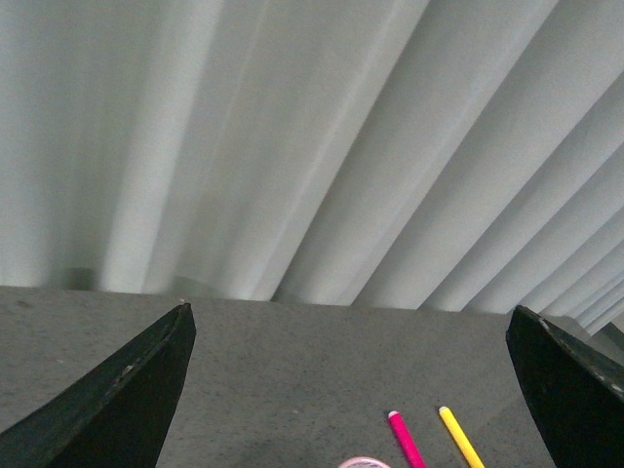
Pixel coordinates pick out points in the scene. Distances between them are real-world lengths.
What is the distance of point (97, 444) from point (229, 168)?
44.1 centimetres

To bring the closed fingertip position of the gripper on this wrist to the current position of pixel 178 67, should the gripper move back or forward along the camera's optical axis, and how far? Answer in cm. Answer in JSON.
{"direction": "forward", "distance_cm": 23.9}

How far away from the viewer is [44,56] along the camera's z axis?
1.047 ft

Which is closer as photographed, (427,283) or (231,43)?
(231,43)

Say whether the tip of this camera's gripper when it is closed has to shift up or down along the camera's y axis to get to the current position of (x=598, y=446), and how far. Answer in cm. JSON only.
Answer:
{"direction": "down", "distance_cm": 1.7}

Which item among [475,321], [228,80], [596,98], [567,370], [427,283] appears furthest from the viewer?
[475,321]

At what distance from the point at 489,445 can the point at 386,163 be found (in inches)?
17.11

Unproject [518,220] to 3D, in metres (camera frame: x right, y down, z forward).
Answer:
(0.367, -0.034, 0.689)

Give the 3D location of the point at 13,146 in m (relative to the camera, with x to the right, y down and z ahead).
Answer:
(-0.267, -0.083, 0.344)

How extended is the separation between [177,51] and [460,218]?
476 millimetres

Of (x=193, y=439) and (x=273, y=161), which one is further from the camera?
(x=273, y=161)

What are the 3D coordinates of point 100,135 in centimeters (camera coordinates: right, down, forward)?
(-22.3, -11.1, 40.8)

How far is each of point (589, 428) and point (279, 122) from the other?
1.378 ft

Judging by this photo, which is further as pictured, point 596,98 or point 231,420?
point 596,98

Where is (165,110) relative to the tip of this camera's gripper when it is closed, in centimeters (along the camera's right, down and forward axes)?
(-14.6, -14.2, 25.9)

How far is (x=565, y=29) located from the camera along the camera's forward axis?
46.8 cm

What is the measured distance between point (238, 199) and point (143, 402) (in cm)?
45.4

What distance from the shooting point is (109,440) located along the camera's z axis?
0.215 feet

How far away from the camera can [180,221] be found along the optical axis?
1.526ft

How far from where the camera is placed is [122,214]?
0.436m

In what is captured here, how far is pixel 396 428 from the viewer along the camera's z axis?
508mm

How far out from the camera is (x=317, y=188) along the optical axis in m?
0.485

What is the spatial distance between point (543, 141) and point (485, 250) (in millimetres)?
241

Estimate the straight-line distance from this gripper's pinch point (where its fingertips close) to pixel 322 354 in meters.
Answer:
0.488

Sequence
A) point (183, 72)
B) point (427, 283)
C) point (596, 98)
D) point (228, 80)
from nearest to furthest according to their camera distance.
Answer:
point (183, 72), point (228, 80), point (596, 98), point (427, 283)

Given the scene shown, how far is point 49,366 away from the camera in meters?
0.387

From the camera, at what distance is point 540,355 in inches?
3.38
